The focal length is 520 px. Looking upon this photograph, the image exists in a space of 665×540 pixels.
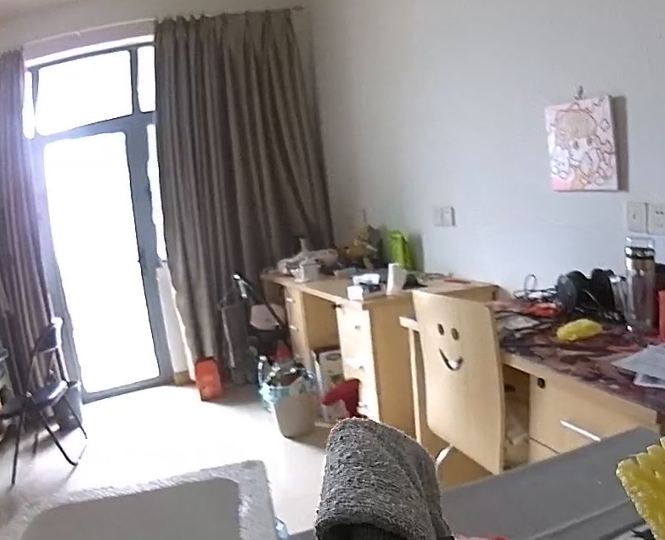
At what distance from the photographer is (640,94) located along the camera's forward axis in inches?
49.30

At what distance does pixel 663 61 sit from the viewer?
3.776ft

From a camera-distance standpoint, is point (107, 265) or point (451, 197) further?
point (107, 265)

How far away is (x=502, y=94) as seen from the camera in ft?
6.076

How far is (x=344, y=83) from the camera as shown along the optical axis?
3.327 metres

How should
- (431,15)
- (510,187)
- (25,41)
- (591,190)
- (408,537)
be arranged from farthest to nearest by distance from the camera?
(25,41)
(431,15)
(510,187)
(591,190)
(408,537)

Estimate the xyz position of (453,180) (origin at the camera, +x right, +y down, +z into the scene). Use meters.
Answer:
(0.519, -0.412, 2.260)

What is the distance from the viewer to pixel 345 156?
3.463 meters

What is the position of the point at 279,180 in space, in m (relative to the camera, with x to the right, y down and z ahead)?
(-0.390, -0.674, 3.838)

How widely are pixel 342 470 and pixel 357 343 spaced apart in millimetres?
1927

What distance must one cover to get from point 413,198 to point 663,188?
1.503m

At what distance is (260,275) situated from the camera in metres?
3.750

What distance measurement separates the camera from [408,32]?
8.043ft

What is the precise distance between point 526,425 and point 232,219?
2.995 m

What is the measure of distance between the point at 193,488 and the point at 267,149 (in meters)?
3.672

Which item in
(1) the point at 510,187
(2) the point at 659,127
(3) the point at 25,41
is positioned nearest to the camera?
(2) the point at 659,127

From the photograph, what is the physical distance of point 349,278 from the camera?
104.93 inches

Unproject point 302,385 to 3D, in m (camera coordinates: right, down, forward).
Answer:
(-0.150, 0.567, 2.554)

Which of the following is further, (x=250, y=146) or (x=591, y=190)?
(x=250, y=146)

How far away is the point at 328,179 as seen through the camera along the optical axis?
3.840 meters

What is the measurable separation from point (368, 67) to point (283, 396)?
76.31 inches

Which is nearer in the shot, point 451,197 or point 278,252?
point 451,197

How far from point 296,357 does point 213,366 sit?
67.0cm
